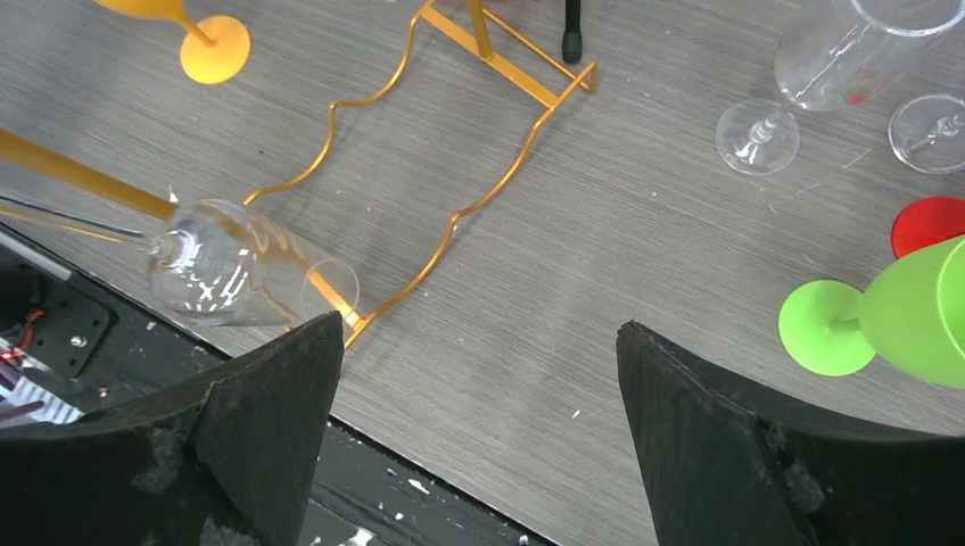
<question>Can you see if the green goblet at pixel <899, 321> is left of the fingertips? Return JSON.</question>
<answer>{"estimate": false}</answer>
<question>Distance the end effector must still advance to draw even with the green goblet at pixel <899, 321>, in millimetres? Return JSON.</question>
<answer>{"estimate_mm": 62}</answer>
